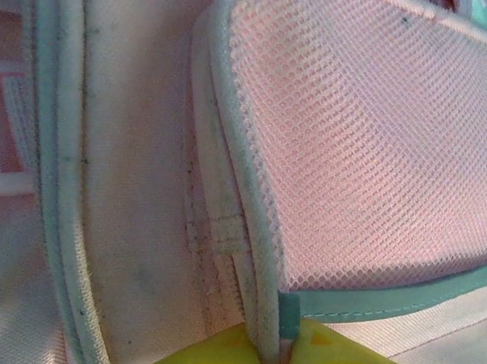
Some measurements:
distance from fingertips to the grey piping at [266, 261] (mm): 26
